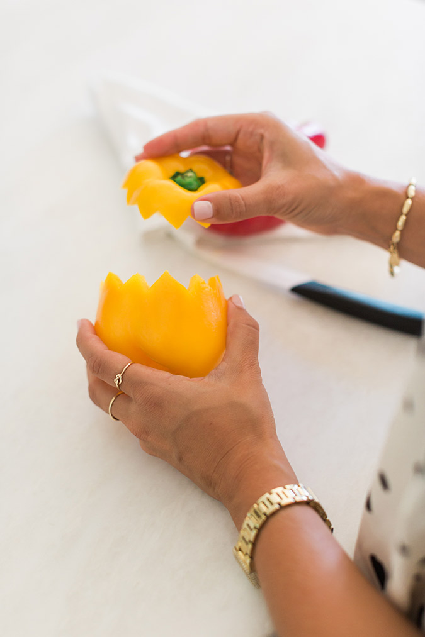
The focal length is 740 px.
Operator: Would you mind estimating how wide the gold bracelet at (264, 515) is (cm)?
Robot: 5.4 centimeters
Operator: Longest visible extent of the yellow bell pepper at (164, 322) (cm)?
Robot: 8.4 centimeters
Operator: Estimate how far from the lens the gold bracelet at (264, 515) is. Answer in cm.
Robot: 40.3 centimeters
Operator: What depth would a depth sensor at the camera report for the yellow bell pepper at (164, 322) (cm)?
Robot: 47.4 centimeters
